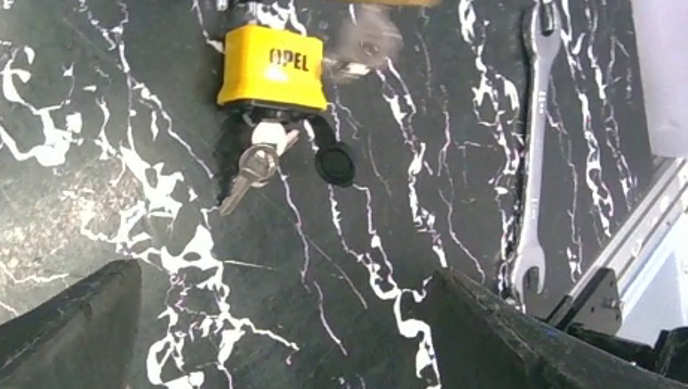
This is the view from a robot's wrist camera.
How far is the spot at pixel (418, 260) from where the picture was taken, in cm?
roughly 41.6 cm

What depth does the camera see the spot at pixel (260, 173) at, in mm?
roughly 299 mm

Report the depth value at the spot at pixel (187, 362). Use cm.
roughly 29.7 cm

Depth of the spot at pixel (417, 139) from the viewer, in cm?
roughly 40.4 cm

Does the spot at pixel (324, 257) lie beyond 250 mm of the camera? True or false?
true

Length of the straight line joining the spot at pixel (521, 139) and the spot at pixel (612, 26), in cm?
roughly 17.6 cm

